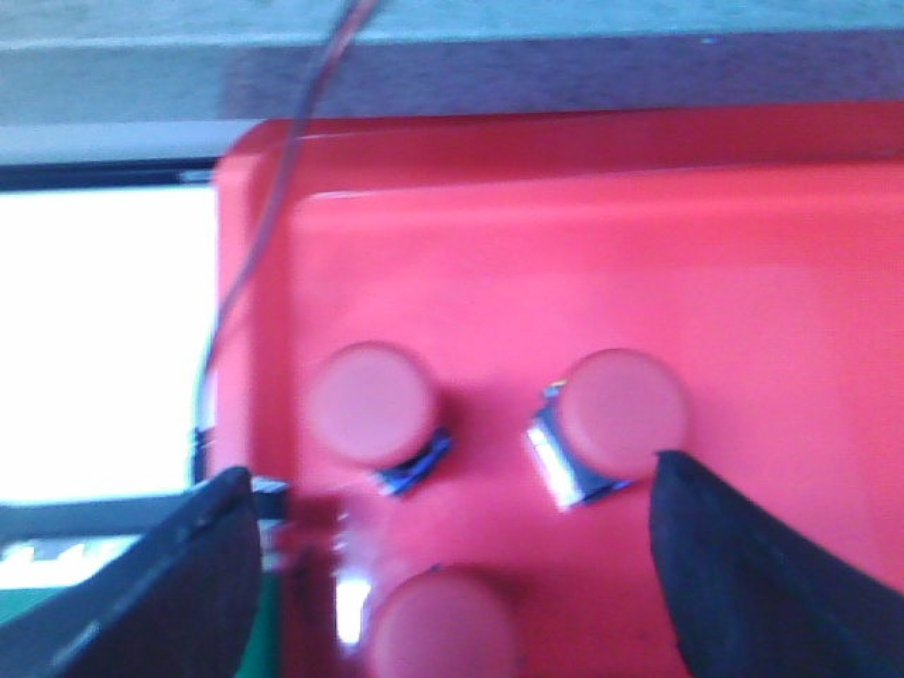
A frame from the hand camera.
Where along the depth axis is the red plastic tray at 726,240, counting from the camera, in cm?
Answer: 30.2 cm
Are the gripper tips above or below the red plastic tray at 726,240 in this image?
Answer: below
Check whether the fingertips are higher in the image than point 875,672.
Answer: yes
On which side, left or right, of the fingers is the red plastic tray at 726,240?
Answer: right
